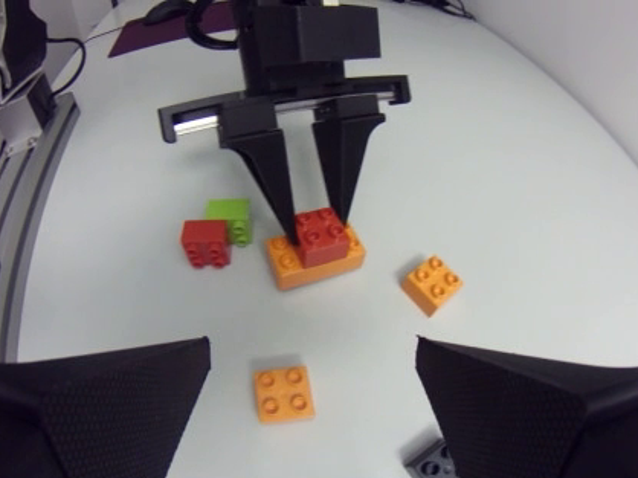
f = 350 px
1. Judging by the image, how wide do you think the red brick located at (322, 237) is, in cm?
2.9
2. need distance the orange brick located at (281, 387) to the red brick located at (322, 237)
I need it in cm.
9.5
